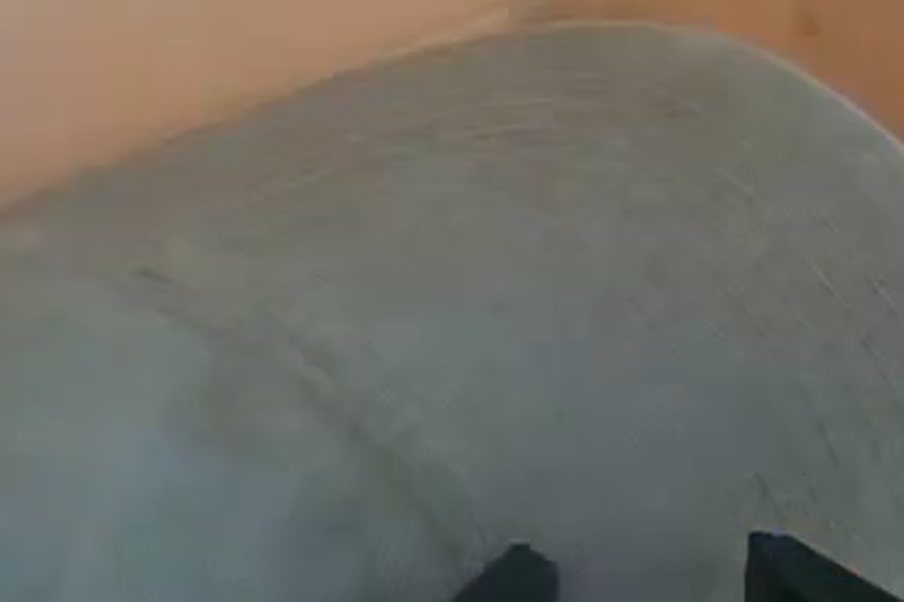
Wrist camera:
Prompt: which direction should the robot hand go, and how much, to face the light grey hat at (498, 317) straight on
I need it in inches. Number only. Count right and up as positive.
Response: -0.7, +1.1

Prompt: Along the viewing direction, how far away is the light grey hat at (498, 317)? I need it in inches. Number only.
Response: 4.3

